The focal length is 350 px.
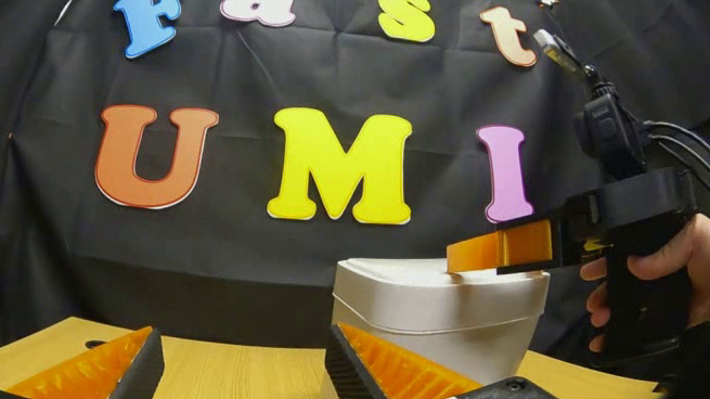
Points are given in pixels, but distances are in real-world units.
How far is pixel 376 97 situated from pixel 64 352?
932 millimetres

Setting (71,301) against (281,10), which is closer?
(71,301)

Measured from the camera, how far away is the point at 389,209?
2.671ft

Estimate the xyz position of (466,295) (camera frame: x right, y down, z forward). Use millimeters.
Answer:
(88, 80, 245)

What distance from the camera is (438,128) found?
881 mm

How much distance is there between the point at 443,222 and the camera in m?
0.851

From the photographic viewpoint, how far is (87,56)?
0.652 meters

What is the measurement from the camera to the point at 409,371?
0.359 feet

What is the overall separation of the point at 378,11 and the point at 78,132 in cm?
91.8

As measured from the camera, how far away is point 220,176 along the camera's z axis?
0.725 m

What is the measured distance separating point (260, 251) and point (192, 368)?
1.047 ft

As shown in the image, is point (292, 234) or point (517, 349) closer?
point (517, 349)

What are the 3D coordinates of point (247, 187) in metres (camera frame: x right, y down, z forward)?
(-0.236, -0.031, 0.739)

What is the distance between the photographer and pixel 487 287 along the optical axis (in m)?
0.250

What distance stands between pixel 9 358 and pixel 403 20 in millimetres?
1283

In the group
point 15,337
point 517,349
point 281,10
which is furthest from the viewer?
point 281,10

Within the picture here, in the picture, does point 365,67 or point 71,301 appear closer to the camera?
point 71,301

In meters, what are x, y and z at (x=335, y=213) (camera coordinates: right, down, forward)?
(-0.043, 0.034, 0.780)

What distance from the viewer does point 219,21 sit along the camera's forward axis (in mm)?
790

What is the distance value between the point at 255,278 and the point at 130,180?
382mm

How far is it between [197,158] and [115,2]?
692 millimetres

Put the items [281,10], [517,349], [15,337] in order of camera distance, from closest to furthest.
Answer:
[517,349], [15,337], [281,10]

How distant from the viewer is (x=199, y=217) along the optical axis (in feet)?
2.282
